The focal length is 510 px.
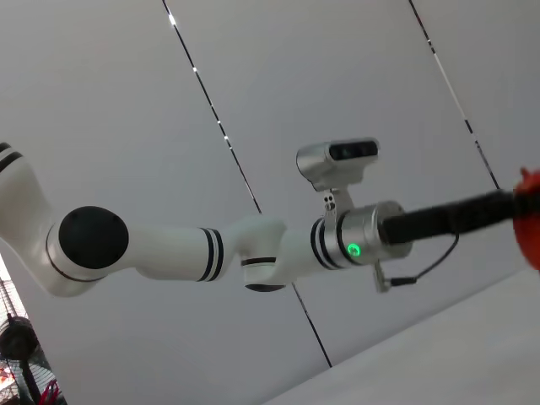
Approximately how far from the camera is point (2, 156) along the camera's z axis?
1.420 feet

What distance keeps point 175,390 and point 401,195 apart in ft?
1.607

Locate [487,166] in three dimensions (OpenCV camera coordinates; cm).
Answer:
(37.3, -6.6, 90.8)

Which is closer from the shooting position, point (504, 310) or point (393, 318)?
point (504, 310)

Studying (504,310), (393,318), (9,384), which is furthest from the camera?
(9,384)

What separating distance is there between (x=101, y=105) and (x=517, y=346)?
672mm

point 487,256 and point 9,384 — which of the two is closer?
point 487,256

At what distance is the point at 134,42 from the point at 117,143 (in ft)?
0.530

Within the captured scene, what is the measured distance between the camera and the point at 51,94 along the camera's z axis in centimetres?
78.8

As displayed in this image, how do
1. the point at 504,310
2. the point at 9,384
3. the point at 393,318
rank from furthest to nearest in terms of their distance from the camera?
the point at 9,384
the point at 393,318
the point at 504,310

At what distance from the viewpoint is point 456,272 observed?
895 mm

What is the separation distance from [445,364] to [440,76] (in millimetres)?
499

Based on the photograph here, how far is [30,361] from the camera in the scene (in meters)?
2.684

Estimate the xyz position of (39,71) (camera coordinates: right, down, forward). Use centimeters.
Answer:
(-36.0, -20.2, 78.7)

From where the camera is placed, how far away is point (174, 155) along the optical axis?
2.670ft

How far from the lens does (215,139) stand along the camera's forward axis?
2.711 ft

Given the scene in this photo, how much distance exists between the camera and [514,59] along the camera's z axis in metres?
0.763

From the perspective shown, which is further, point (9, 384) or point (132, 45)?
point (9, 384)

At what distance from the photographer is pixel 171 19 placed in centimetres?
82.6

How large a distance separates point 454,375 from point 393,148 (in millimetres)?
400

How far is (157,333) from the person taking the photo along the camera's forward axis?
80.5 cm

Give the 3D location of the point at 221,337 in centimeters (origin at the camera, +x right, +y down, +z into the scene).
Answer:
(-8.7, 21.5, 82.0)

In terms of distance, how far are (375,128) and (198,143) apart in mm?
303
